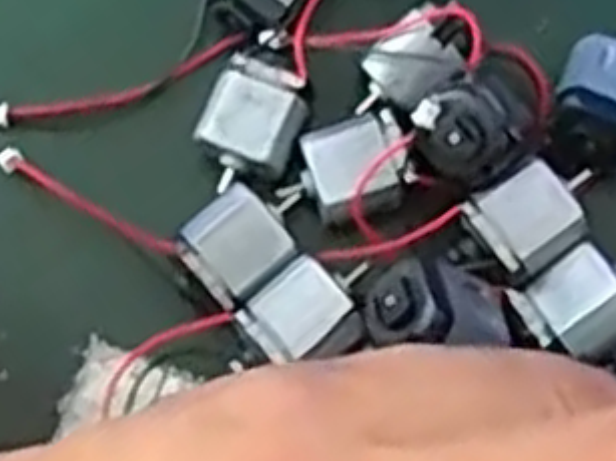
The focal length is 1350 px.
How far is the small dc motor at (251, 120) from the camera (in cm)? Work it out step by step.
Edge pixels: (278, 65), (230, 170)
Actual span ≈ 2.3 cm
Span in the image = √((278 − 230)² + (170 − 65)²) = 115 px
Distance = focal length × actual span / span in the image = 1350 × 2.3 / 115 = 27.0 cm
